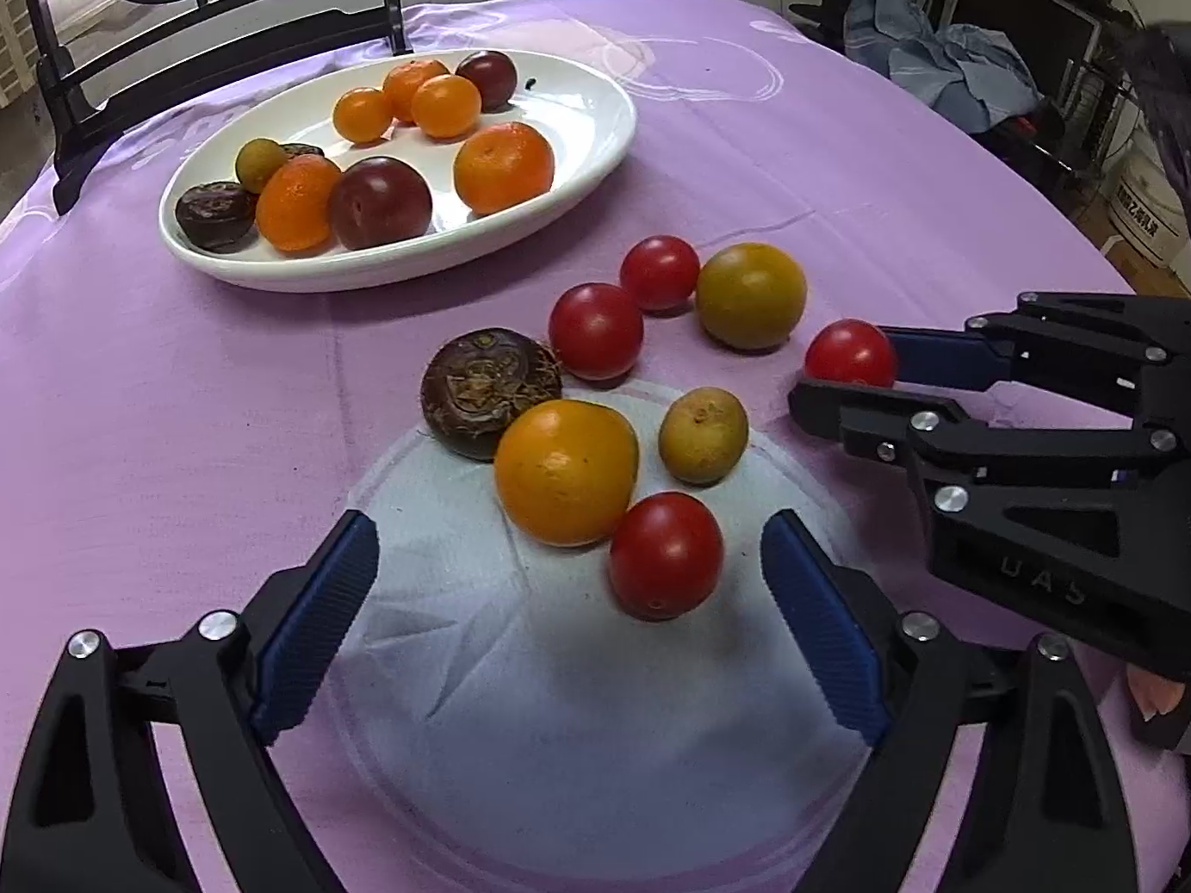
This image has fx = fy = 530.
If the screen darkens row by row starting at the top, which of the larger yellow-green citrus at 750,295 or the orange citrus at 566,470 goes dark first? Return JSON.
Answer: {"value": "the larger yellow-green citrus"}
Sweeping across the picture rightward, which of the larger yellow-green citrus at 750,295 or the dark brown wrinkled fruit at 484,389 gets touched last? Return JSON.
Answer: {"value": "the larger yellow-green citrus"}
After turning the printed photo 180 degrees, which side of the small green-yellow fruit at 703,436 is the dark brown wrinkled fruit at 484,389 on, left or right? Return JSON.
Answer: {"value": "right"}
